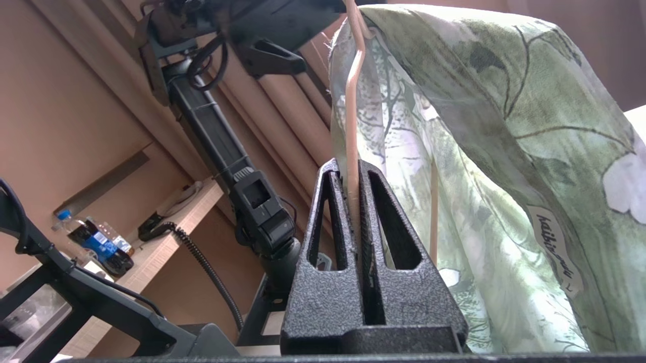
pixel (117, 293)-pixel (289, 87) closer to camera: Pixel (117, 293)
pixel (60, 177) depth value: 109.6 centimetres
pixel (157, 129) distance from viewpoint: 136.3 centimetres
